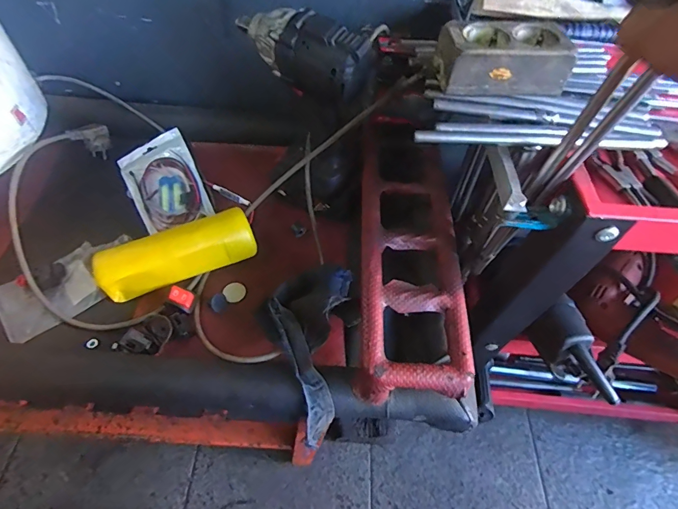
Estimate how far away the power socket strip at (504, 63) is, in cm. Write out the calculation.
Endpoints: (434, 58), (576, 58)
Real size: about 12.4 cm
Size in the image = 576 - 434 = 142 px
Focal length: about 400 px
Depth = focal length * real size / size in the image = 400 * 12.4 / 142 = 34.9 cm
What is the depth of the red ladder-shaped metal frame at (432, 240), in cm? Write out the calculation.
Endpoints: (371, 120), (361, 399)
Real size: about 32.3 cm
Size in the image = sqrt((371 - 361)^2 + (399 - 120)^2) = 279 px
Depth = focal length * real size / size in the image = 400 * 32.3 / 279 = 46.3 cm
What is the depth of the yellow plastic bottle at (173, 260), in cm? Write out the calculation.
Endpoints: (94, 281), (251, 229)
Real size: about 19.1 cm
Size in the image = sqrt((251 - 94)^2 + (281 - 229)^2) = 165 px
Depth = focal length * real size / size in the image = 400 * 19.1 / 165 = 46.3 cm
